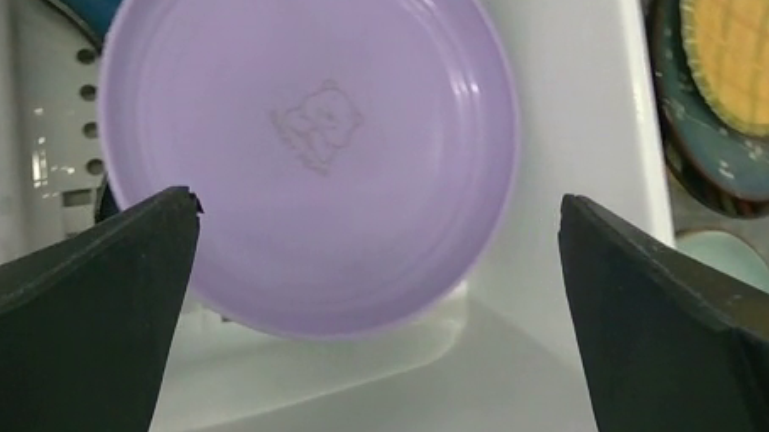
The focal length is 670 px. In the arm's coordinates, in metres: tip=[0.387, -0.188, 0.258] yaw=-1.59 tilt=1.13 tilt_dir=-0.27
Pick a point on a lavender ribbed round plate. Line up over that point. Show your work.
Lavender ribbed round plate: pixel (307, 72)
Where the gripper would land: (221, 226)
Gap right in the image ~ 0.037 m
Gap up in the image ~ 0.074 m
Image right, in the arm's axes = (cos(yaw), sin(yaw)) = (cos(-1.59), sin(-1.59)) = (-0.019, -1.000)
Image up, in the arm's axes = (-sin(yaw), cos(yaw)) = (1.000, -0.019)
Move = gap right * image right + gap up * image up = 0.037 * (-0.019, -1.000) + 0.074 * (1.000, -0.019) = (0.073, -0.038) m
Goal = tip + move = (0.387, -0.188) + (0.073, -0.038) = (0.460, -0.226) m
Length of the move = sqrt(0.073**2 + (-0.038)**2) = 0.082 m
Lined up already (within 0.02 m)? 0.082 >= 0.02, so no
